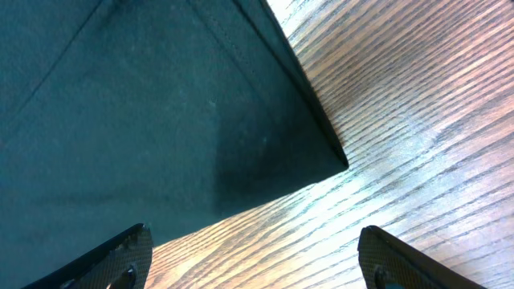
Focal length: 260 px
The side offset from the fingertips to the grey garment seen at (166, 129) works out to 5.3 cm to the left.
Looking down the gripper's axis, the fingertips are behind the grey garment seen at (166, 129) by 7.4 cm.
